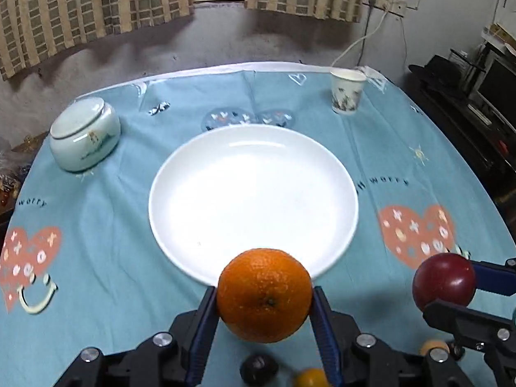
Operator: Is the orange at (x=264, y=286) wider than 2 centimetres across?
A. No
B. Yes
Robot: B. Yes
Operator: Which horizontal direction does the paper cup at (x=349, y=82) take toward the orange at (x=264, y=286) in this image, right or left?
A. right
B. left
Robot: B. left
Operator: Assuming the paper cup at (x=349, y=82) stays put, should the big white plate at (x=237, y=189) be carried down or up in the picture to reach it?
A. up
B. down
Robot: A. up
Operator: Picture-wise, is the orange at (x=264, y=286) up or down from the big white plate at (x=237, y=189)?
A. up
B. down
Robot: B. down
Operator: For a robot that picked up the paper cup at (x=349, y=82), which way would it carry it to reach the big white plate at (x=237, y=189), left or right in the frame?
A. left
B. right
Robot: A. left
